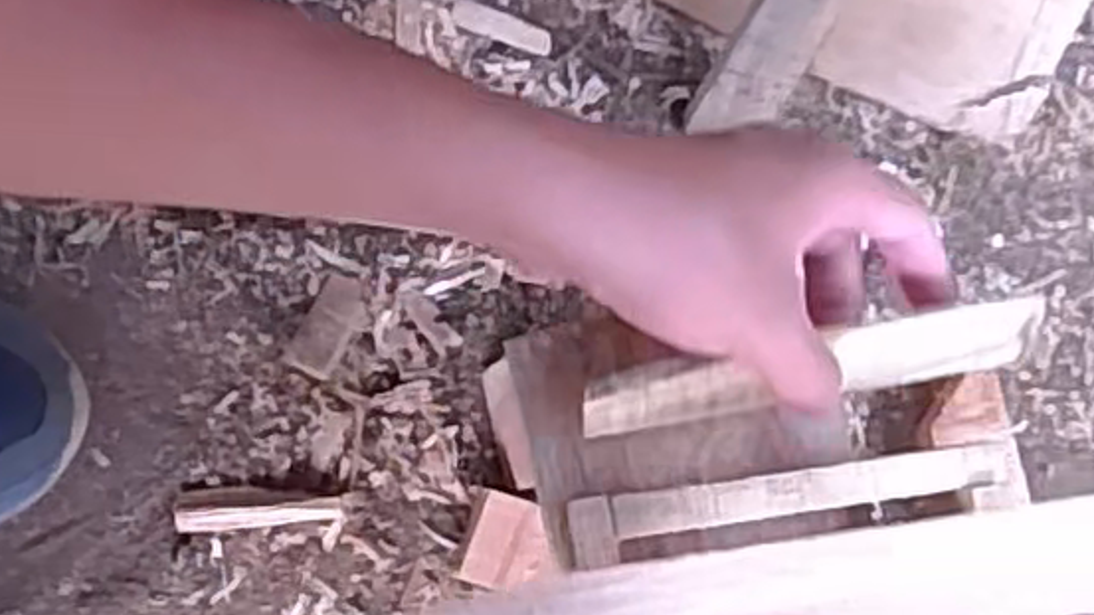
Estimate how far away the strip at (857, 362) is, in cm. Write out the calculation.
Opposite edges: (582, 413), (1037, 325)
Physical size ≈ 15.1 cm
Size in the image = √((1037 - 582)² + (413 - 325)²) = 463 px
Focal length ≈ 1250 px
Distance = focal length × physical size / size in the image = 1250 × 15.1 / 463 = 40.8 cm
